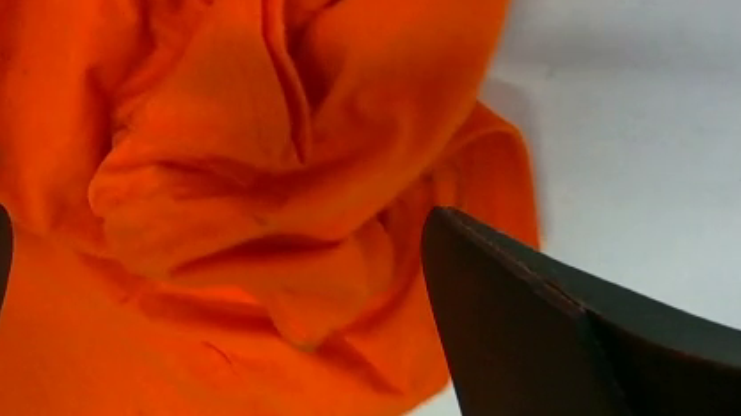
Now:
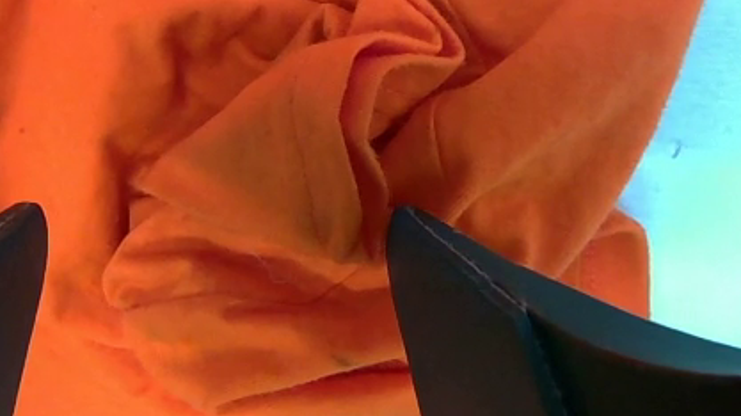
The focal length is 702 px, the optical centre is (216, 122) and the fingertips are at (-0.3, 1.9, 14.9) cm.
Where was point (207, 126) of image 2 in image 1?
[171, 66]
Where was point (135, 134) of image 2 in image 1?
[112, 67]
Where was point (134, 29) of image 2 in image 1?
out of view
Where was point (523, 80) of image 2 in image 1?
out of view
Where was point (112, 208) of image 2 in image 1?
[96, 133]
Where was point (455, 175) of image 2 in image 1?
[346, 73]
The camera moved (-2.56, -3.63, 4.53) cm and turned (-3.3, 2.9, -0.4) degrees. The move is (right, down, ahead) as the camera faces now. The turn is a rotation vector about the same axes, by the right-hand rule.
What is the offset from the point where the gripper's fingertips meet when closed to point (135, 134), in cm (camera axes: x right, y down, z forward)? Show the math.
Same point in image 1: (112, 67)
Lens distortion: small
Corrected for the turn = (112, 67) rotated by (3.3, -2.9, 0.4) degrees = (75, 25)
Shift in y = 25 − 134 = -109 px
Pixels from centre = 25 − 122 = -97 px
Depth = (focal length × move down − pixels from centre × move ahead) ÷ shift = (702 × (-3.63) − (-97) × 4.53) ÷ (-109) = (-2548.26 − (-439.41)) ÷ (-109) = -2108.85 ÷ (-109) = 19.3 cm
Right of the camera = (x − centre x) × depth ÷ focal length = (135 − 216) × 19.3 ÷ 702 = -2.2 cm
Down from the camera = (y − centre y) × depth ÷ focal length = (134 − 122) × 19.3 ÷ 702 = 0.3 cm
Offset = (right, down, depth) − fingertips = (-2.2, 0.3, 19.3) − (-0.3, 1.9, 14.9) = (-1.9, -1.6, 4.4) cm
If I closed now, would that point be between the fingertips? no
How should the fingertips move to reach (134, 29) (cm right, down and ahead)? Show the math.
Same point in image 1: out of view, so can't triangulate
Depth by eye ≈ 18.0 cm
Right of the camera = (x − centre x) × depth ÷ focal length = (134 − 216) × 18.0 ÷ 702 = -2.1 cm
Down from the camera = (y − centre y) × depth ÷ focal length = (29 − 122) × 18.0 ÷ 702 = -2.4 cm
Offset = (right, down, depth) − fingertips = (-2.1, -2.4, 18.0) − (-0.3, 1.9, 14.9) = (-1.8, -4.3, 3.1) cm
If I closed now, would that point be between the fingertips? no
